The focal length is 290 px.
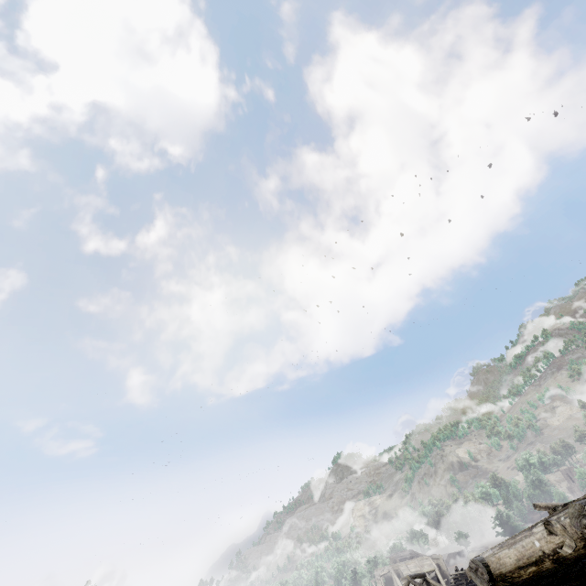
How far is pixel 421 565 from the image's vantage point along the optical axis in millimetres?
50781

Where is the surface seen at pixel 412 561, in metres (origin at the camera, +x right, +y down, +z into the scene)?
(21.12, 47.49, 51.78)

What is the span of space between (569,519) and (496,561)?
1.43 meters

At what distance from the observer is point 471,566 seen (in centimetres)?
424

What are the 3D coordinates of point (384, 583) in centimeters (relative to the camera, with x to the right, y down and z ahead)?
(1564, 4992, 5031)

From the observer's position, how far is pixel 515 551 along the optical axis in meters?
3.88

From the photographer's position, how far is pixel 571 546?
3395 millimetres

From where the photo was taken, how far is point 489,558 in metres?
4.16

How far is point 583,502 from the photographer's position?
3.27 metres

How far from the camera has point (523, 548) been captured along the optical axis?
12.5 ft

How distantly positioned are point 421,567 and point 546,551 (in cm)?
6628

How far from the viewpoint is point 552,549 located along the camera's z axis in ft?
11.6

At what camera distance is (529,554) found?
147 inches

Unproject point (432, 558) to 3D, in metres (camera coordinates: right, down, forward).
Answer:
(24.81, 47.10, 52.06)
